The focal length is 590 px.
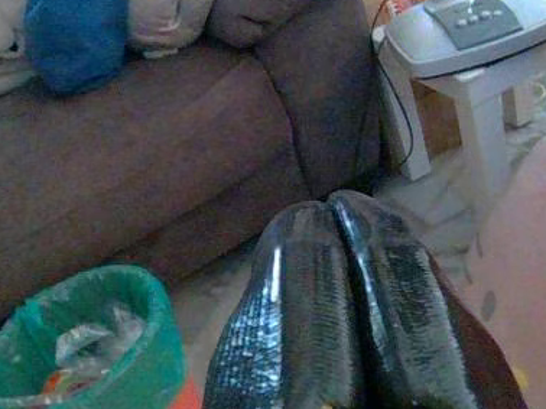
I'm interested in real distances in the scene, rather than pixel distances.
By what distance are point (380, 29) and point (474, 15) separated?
0.259m

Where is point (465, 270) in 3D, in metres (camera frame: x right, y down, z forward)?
(0.286, 0.098, 0.864)

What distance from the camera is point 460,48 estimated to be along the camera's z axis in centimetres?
86.3

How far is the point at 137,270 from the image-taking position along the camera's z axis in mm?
894

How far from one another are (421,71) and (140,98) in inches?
18.46

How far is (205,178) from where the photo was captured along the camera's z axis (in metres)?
1.045

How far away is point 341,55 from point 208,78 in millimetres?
255

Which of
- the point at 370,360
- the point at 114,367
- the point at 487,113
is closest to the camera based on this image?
the point at 370,360

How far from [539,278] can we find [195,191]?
588 millimetres

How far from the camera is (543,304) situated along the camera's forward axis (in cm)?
68.4

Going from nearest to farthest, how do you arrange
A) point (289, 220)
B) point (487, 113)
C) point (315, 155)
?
point (289, 220) → point (487, 113) → point (315, 155)

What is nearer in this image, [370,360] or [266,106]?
[370,360]

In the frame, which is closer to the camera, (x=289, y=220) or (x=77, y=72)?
(x=289, y=220)

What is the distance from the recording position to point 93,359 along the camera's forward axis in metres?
0.857

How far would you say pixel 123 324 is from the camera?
2.769ft

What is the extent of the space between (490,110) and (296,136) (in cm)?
36.8

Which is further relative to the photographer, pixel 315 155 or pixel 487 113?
pixel 315 155

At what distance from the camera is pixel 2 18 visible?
1.179 m

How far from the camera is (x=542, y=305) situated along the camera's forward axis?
27.01 inches

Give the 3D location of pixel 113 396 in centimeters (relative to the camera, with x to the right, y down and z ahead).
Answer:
(-20.2, 24.4, 75.8)

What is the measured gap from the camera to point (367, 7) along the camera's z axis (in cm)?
113.4

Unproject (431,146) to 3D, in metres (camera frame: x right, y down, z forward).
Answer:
(0.357, -0.131, 1.308)

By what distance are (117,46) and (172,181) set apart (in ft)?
0.870
